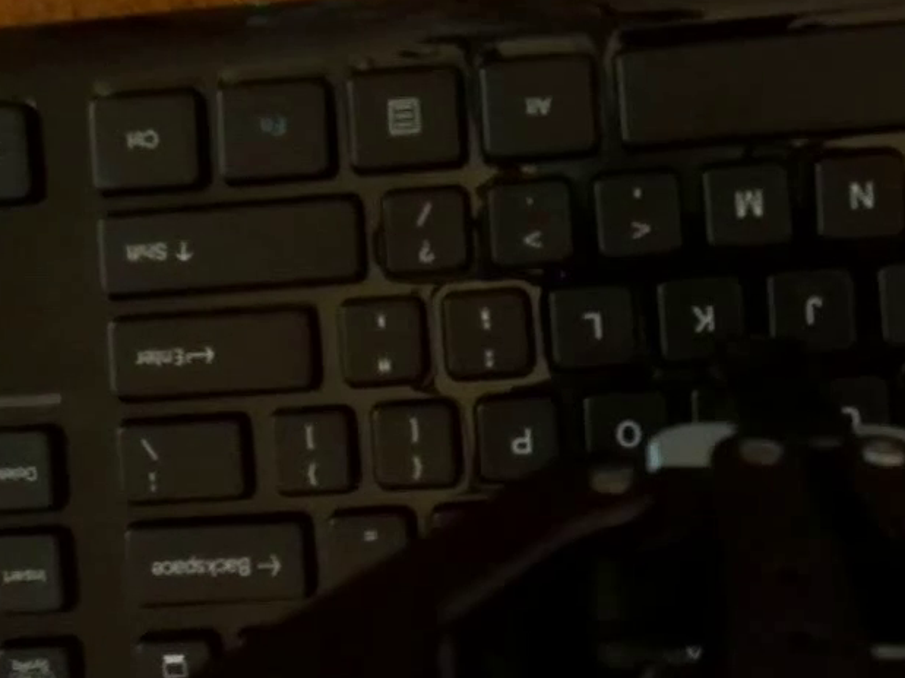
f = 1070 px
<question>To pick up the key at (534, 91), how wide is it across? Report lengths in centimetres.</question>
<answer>1.9 cm</answer>
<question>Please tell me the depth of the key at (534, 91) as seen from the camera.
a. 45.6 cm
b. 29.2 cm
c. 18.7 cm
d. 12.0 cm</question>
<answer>c. 18.7 cm</answer>
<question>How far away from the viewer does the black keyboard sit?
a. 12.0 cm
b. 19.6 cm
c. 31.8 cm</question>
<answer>b. 19.6 cm</answer>
